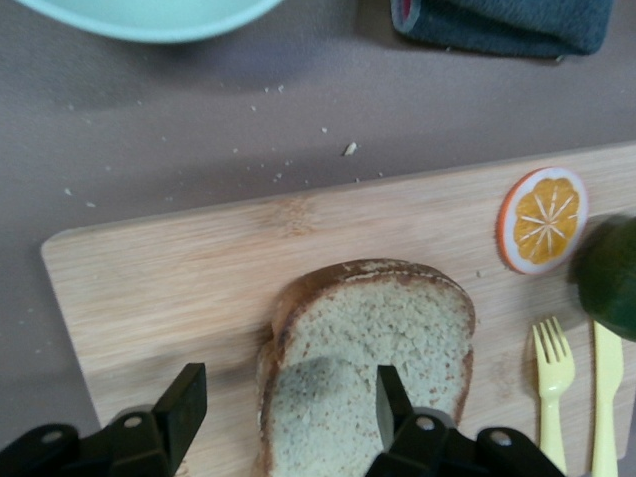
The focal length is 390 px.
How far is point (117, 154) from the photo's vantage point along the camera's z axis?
0.156 meters

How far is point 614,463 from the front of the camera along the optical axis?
276mm

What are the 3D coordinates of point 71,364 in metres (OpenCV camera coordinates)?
(-0.110, 0.056, 0.171)

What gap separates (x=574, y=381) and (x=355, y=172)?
0.671 ft

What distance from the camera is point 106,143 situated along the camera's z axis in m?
0.154

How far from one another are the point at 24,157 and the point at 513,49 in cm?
22.1

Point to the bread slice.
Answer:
[371, 370]

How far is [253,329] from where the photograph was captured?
0.178m

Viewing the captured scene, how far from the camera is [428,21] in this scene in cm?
16.3

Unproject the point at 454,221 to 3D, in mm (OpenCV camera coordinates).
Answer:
(68, -8, 193)

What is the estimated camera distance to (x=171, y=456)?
118 millimetres

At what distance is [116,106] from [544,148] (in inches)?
8.49

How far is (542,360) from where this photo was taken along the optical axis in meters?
0.222

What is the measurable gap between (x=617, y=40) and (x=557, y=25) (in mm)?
74

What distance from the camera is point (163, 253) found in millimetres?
158

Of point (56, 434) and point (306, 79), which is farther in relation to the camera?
point (306, 79)

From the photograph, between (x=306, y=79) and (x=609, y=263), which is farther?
(x=609, y=263)
